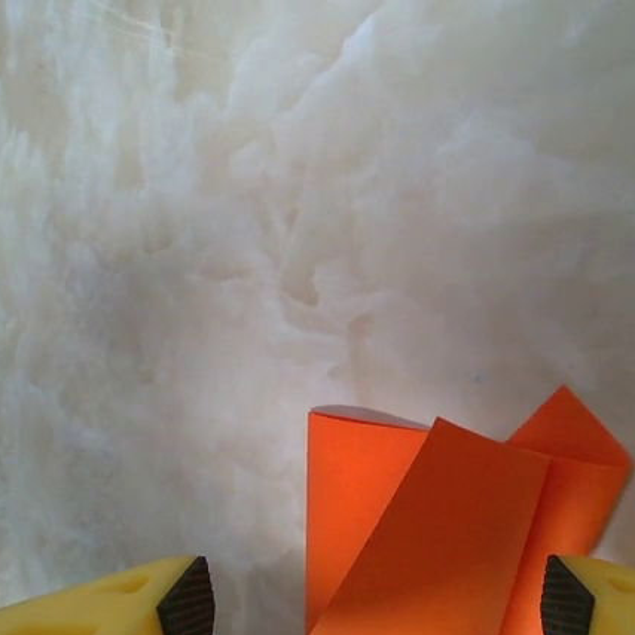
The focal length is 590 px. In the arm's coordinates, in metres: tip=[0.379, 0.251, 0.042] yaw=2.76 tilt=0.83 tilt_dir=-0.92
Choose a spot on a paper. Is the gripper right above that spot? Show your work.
Paper: at (452, 613)
Going straight down, the gripper lands at: (441, 554)
Error right in the picture ≈ 0.001 m
Error up in the picture ≈ -0.011 m
Picture right, in the arm's axes = (cos(yaw), sin(yaw)) = (cos(2.76), sin(2.76)) = (-0.928, 0.372)
Picture up, in the arm's axes = (-sin(yaw), cos(yaw)) = (-0.372, -0.928)
Move = error right × picture right + error up × picture up = 0.001 × (-0.928, 0.372) + (-0.011) × (-0.372, -0.928) = (0.003, 0.011) m
Target = tip + move = (0.379, 0.251) + (0.003, 0.011) = (0.382, 0.262) m
Distance to move = √(0.003² + 0.011²) = 0.011 m
Lined up (within 0.02 m)? 0.011 < 0.02, so yes
